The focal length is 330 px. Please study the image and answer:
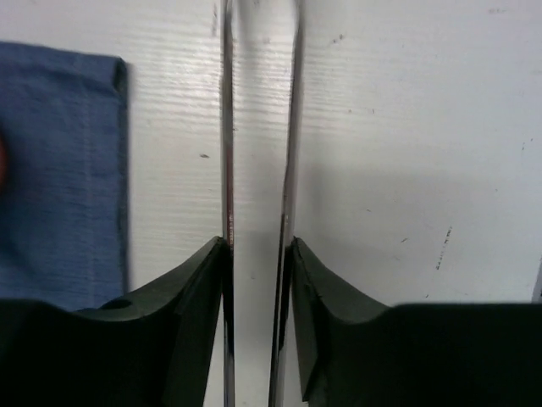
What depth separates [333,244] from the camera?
188 millimetres

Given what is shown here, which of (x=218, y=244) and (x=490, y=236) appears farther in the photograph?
(x=490, y=236)

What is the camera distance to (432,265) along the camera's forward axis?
0.615 feet

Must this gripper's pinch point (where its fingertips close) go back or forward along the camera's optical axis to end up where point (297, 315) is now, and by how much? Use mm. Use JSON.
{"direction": "back", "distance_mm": 33}

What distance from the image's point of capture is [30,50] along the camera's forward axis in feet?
0.561

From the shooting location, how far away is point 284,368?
0.204 metres

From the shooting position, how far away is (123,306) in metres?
0.074

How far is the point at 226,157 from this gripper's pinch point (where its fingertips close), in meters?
0.058

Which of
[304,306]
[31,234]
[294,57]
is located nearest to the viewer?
[304,306]

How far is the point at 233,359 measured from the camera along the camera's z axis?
0.203 meters

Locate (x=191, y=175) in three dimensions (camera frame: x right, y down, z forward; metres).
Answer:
(-0.044, -0.019, 0.185)

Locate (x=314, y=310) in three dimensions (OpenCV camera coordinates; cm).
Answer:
(1.0, 2.3, 7.5)

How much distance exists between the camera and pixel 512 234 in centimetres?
18.2

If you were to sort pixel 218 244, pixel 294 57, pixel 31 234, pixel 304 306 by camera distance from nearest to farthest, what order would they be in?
pixel 304 306, pixel 218 244, pixel 294 57, pixel 31 234

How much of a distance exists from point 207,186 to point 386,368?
15.8 cm

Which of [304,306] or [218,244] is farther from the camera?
[218,244]

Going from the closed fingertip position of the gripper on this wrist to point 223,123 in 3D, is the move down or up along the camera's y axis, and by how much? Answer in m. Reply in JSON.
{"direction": "up", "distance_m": 0.062}

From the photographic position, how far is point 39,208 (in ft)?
0.622

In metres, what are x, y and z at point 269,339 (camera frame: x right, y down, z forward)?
(-0.001, 0.079, 0.201)

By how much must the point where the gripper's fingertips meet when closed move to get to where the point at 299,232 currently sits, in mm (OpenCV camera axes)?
(22, -3, 38)

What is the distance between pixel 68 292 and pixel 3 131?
9.7cm

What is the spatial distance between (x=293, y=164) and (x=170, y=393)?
0.423ft

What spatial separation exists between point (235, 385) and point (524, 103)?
22.9 centimetres

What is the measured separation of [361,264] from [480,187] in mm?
76

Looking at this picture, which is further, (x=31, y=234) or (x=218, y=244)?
(x=31, y=234)

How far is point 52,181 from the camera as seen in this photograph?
0.186 m

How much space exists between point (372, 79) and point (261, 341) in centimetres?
16.1
